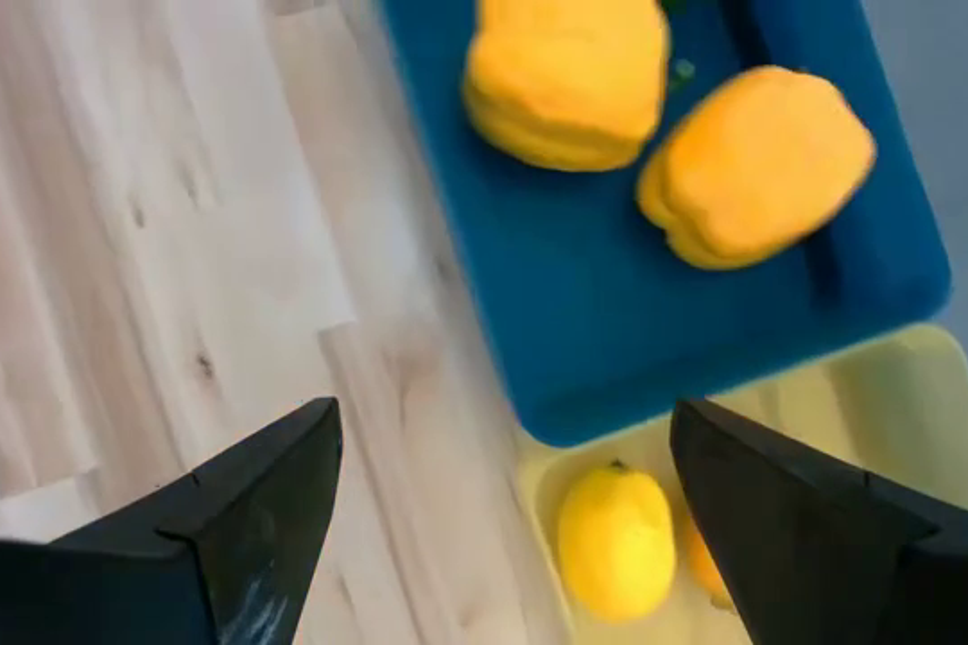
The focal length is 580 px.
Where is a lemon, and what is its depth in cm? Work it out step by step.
Location: (615, 518)
Edge pixels: (558, 542), (673, 542)
Size in pixels = 673 - 558 = 115 px
True size ≈ 4.7 cm
Distance from the camera = focal length × true size / size in pixels = 580 × 4.7 / 115 = 23.7 cm
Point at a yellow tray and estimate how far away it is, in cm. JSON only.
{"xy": [879, 404], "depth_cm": 27.7}
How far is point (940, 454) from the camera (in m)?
0.252
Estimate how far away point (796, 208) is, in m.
0.222
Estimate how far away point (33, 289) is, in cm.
25.9
